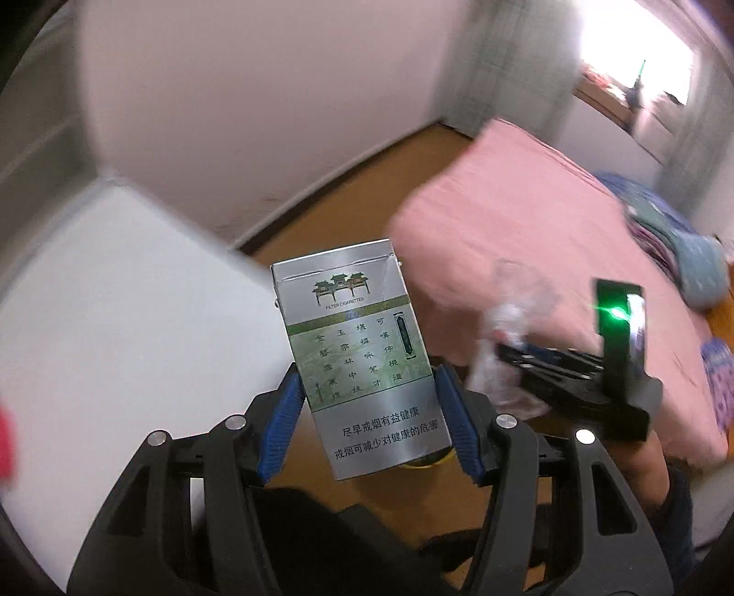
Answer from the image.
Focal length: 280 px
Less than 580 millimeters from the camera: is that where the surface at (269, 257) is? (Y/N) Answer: N.
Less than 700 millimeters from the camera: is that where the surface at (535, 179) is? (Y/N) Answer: N.
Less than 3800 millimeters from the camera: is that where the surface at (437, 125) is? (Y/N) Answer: Y.
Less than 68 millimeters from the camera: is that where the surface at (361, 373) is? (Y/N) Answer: N.
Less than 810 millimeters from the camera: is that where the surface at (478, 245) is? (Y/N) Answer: Y.
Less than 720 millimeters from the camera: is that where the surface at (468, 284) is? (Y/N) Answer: Y.
